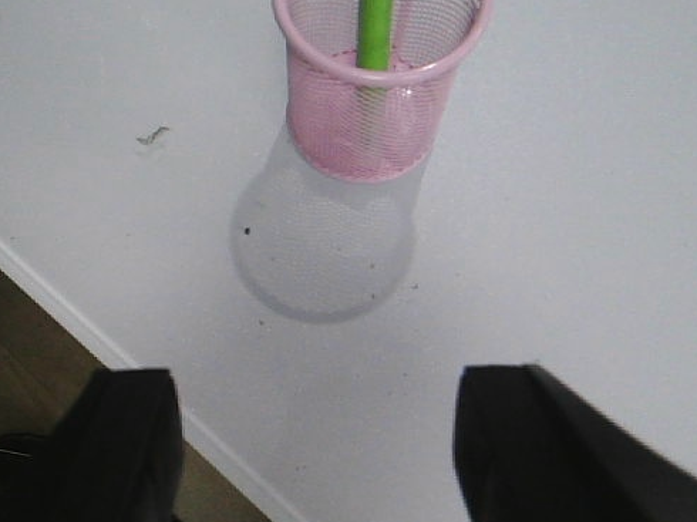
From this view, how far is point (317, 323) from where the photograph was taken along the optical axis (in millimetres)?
338

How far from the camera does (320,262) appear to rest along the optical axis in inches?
13.71

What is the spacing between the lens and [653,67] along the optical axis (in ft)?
1.307

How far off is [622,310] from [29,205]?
29.8 cm

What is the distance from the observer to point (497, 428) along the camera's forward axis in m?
0.098

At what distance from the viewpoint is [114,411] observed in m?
0.098

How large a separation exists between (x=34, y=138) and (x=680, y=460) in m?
0.350

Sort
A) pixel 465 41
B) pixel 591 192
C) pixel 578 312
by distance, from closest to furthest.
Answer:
pixel 465 41, pixel 578 312, pixel 591 192

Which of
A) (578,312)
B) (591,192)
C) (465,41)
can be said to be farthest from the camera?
(591,192)

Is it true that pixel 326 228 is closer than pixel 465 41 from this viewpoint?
No

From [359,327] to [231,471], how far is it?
87mm

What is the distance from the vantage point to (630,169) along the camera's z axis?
375mm

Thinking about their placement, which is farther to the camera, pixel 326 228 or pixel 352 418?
pixel 326 228

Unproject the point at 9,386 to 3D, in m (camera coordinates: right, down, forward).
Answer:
(-0.508, 0.188, 1.034)

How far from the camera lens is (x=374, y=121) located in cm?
30.6

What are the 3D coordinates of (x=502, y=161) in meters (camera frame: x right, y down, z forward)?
(0.081, -0.052, 0.373)

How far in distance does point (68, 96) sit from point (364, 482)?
25.3cm

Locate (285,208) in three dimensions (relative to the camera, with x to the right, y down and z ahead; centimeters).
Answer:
(-3.3, -2.7, 35.7)

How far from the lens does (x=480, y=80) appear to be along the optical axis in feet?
1.279

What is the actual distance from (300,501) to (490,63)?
0.824ft

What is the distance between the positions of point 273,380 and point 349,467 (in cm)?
5.1

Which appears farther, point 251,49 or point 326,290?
point 251,49

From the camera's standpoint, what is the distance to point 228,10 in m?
0.399
